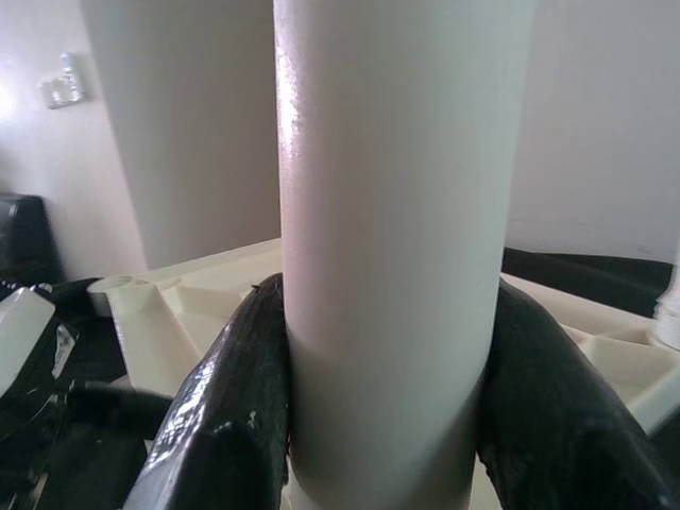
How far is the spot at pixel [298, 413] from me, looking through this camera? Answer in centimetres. The depth is 7.2 cm.
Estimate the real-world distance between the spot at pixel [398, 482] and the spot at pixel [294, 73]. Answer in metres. Just about 0.064 m.
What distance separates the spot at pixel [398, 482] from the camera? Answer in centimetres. About 6.7 cm from the camera.
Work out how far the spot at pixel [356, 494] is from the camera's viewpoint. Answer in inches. That's 2.7 in.
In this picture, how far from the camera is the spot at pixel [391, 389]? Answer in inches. 2.5 in, roughly.
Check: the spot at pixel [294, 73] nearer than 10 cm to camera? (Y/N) Y.
